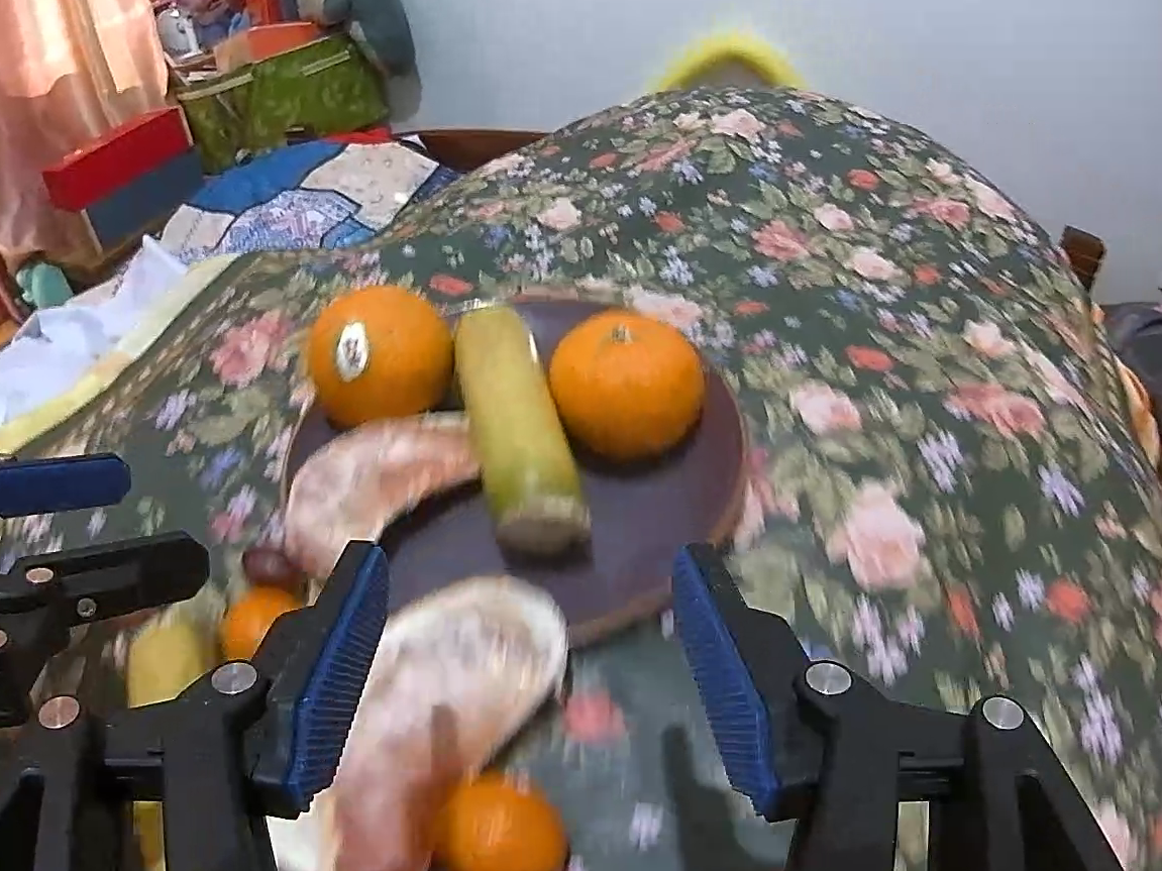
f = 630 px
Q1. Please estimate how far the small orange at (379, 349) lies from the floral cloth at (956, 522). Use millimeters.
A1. Going straight from the small orange at (379, 349) to the floral cloth at (956, 522) covers 253 mm.

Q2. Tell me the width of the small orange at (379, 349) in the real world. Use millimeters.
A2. The real width of the small orange at (379, 349) is roughly 63 mm.

